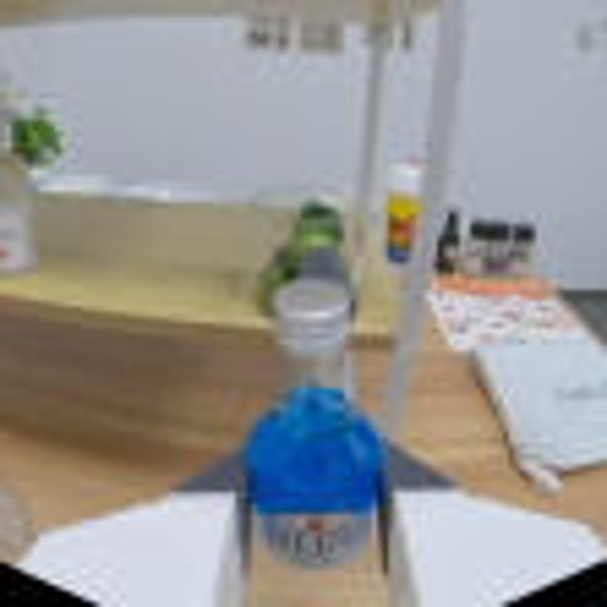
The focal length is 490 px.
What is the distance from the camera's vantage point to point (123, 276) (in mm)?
265

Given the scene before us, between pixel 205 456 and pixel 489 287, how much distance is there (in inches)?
19.42

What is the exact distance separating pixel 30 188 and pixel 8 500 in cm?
18.7

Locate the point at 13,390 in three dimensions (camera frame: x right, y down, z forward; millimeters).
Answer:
(-265, 93, 381)

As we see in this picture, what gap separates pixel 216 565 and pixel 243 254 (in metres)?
0.250

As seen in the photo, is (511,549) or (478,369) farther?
(478,369)

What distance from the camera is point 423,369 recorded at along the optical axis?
0.485 meters

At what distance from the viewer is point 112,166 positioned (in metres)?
2.011

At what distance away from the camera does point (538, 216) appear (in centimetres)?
211.3

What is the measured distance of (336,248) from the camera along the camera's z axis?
0.701ft

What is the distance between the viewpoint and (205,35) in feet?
5.715

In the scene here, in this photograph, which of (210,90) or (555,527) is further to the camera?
(210,90)

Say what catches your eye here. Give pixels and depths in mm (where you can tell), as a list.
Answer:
- wooden table (101, 396): 400 mm
- two-level shelf (101, 2)

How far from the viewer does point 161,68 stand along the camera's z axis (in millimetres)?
1806

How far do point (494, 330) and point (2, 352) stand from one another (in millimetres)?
562

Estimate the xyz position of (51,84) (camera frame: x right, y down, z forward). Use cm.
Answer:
(-117.9, -96.3, 182.0)

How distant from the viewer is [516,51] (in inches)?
69.00

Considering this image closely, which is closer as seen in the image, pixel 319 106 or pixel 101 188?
pixel 101 188
